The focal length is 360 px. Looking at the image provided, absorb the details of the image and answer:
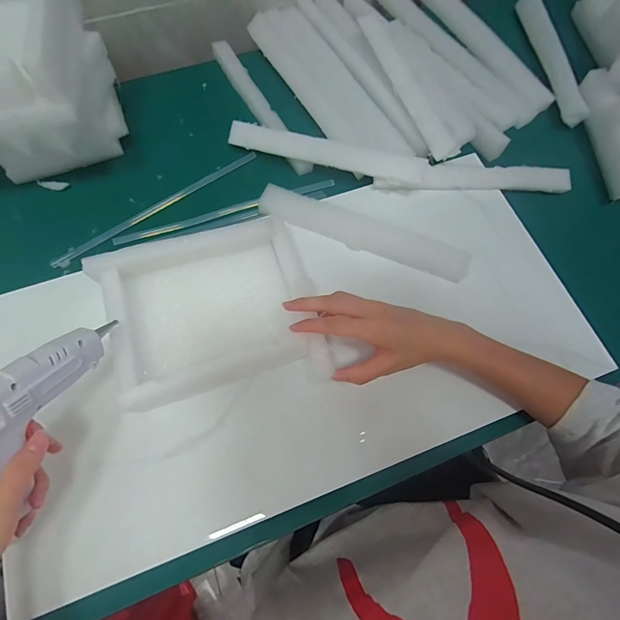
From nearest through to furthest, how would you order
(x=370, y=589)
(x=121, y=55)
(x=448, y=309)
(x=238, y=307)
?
1. (x=370, y=589)
2. (x=238, y=307)
3. (x=448, y=309)
4. (x=121, y=55)

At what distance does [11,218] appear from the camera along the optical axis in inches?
16.41

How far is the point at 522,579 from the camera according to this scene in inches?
8.03

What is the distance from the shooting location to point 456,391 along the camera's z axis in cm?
37.7

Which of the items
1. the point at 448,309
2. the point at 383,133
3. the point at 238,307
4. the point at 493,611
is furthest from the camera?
the point at 383,133

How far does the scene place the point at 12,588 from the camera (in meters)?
0.298

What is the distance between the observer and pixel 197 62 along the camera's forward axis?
53.1 cm

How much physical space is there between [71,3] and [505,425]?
61.2 cm

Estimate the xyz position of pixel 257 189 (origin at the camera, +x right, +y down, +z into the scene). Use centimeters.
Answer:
(-6.6, -15.2, 45.7)

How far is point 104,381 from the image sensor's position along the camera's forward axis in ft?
1.139

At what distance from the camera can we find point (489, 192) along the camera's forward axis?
44.1 cm

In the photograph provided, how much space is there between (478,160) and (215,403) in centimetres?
42.8

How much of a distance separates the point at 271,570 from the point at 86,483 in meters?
0.233

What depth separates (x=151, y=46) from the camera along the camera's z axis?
1.688ft

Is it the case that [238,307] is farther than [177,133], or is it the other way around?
[177,133]

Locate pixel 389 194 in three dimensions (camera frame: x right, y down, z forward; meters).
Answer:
(0.096, -0.141, 0.441)

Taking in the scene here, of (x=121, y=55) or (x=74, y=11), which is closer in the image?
(x=74, y=11)

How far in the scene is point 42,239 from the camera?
1.349 ft

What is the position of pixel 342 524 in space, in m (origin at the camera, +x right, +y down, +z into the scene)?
(0.036, 0.236, 0.399)

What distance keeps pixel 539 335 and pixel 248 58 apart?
1.690ft

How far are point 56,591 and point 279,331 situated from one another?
280 mm

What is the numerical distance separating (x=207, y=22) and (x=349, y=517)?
0.660 m

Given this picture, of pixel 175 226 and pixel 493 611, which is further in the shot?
pixel 175 226
